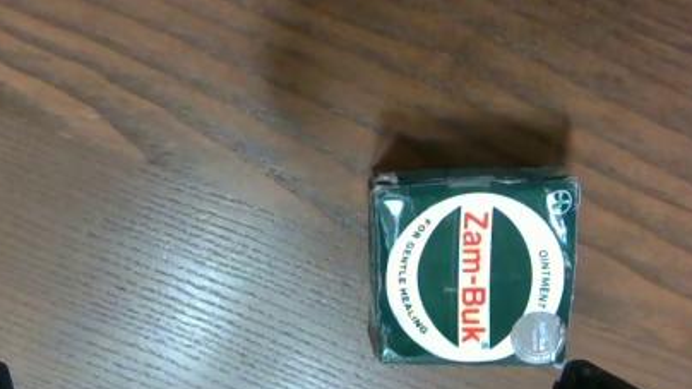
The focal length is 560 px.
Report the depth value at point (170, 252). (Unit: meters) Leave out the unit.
0.205
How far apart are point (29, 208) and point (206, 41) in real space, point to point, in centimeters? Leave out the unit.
9.4
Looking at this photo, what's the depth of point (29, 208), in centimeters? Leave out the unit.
20.1
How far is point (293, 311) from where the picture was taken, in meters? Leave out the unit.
0.210
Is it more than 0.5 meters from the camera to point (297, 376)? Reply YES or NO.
NO.
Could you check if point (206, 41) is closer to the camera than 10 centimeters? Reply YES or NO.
NO.
